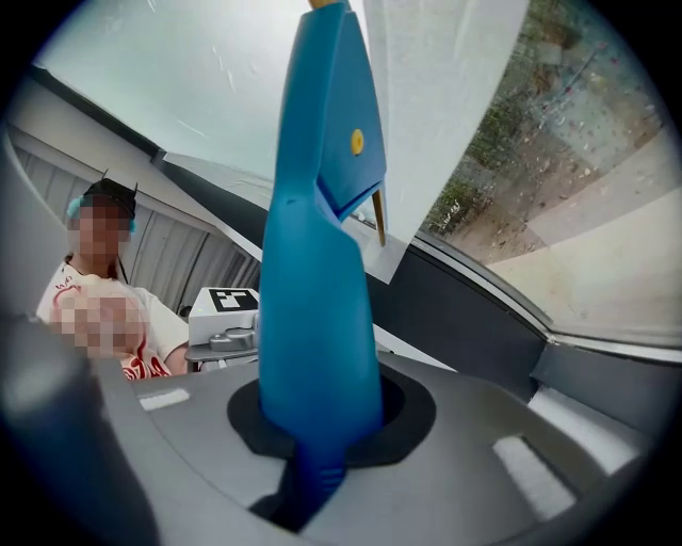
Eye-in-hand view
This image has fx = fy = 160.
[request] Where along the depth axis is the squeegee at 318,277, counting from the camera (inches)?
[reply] 2.2 in.
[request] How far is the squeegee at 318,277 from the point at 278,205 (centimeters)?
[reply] I'd say 3.5 cm.
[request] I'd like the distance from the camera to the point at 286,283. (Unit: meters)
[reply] 0.055 m or so.
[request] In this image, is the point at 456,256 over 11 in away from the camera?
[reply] no
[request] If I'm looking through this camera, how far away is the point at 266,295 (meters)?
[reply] Looks like 0.056 m.
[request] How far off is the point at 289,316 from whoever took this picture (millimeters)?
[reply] 53 mm from the camera.
